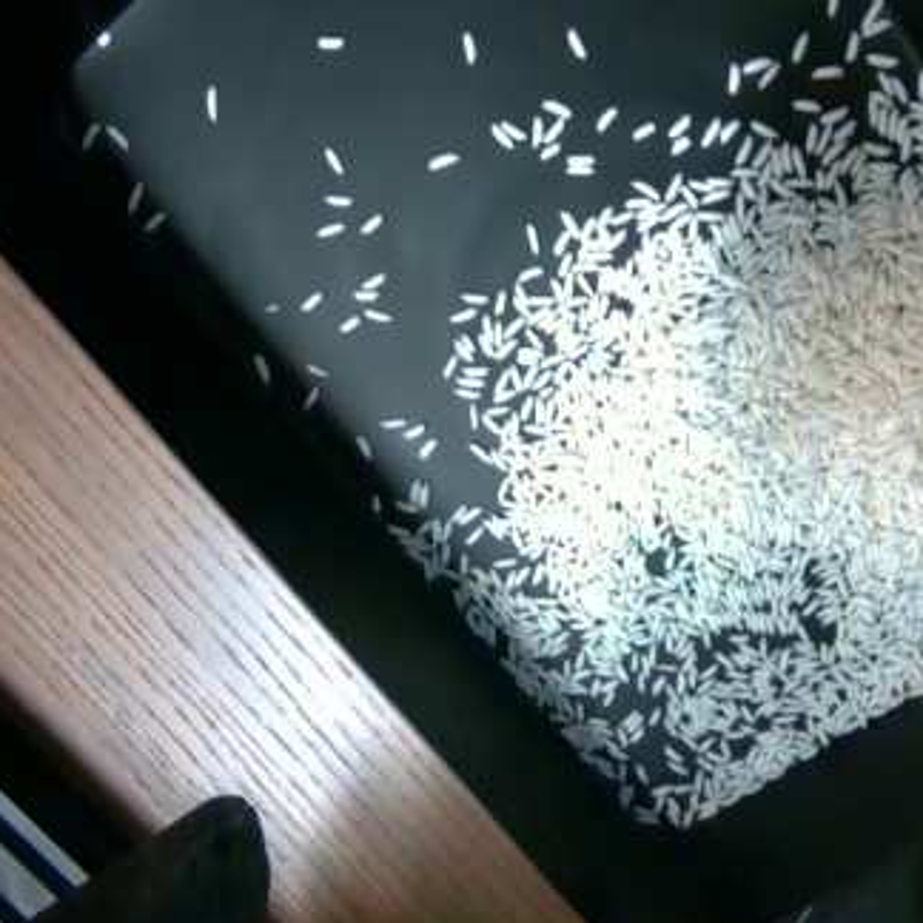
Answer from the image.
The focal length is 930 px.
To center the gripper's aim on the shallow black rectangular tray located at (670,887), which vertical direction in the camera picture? Down.
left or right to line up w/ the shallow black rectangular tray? Right.
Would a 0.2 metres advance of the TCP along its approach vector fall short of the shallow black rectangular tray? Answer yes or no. No.
